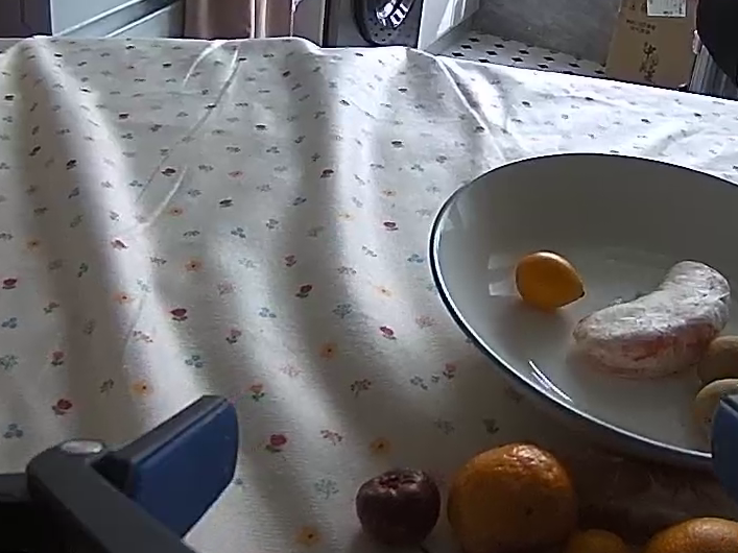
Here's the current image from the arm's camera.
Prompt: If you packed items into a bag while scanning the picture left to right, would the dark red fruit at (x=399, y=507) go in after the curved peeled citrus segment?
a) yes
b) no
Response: b

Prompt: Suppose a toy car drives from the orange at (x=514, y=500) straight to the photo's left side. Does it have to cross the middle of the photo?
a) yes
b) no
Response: a

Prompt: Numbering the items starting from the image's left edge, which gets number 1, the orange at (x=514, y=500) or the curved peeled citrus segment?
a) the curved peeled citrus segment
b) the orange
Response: b

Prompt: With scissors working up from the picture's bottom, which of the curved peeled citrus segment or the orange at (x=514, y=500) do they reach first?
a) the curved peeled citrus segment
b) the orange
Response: b

